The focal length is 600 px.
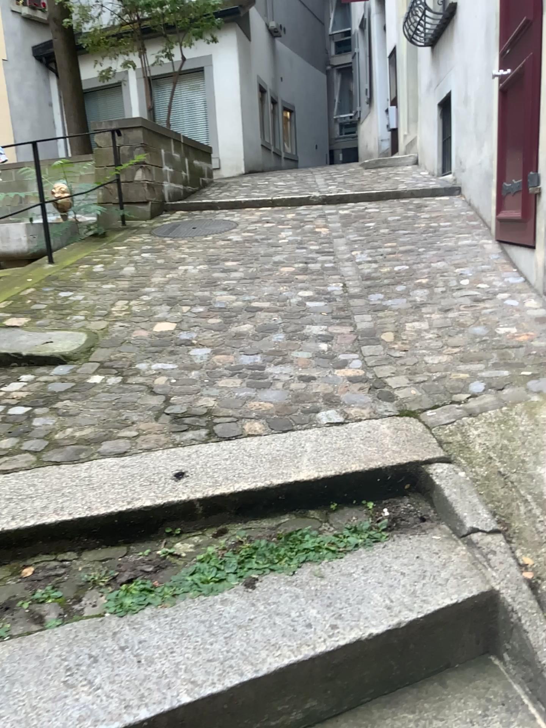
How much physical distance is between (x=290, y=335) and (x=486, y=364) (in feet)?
2.90

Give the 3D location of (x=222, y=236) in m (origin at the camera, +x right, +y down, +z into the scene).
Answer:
(-0.38, -0.91, 4.60)

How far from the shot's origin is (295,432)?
197 cm

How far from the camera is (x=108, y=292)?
11.4 ft

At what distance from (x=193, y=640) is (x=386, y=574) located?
18.6 inches

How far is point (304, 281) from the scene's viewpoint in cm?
347

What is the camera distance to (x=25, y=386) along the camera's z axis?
95.0 inches

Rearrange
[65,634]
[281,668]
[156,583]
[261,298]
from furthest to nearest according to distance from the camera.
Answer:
[261,298]
[156,583]
[65,634]
[281,668]

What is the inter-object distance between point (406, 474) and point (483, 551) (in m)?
0.40

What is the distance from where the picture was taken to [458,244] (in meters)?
3.85

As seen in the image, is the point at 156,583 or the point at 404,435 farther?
the point at 404,435

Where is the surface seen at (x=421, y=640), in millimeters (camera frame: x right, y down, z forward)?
(323, 615, 1308)

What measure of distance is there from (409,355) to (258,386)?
65 centimetres

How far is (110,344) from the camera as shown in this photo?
9.22 feet

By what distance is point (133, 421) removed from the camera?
2.06 meters

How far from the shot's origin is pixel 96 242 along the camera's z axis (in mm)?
4738

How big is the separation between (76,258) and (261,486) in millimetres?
3090

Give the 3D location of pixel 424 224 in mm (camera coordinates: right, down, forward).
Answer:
(1135, -981, 4508)

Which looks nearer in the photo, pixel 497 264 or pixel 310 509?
pixel 310 509

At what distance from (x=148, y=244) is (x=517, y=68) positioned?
8.79ft

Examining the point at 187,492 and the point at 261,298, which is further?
the point at 261,298

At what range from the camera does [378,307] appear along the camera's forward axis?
3010mm

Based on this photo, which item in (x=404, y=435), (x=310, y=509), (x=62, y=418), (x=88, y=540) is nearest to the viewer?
(x=88, y=540)
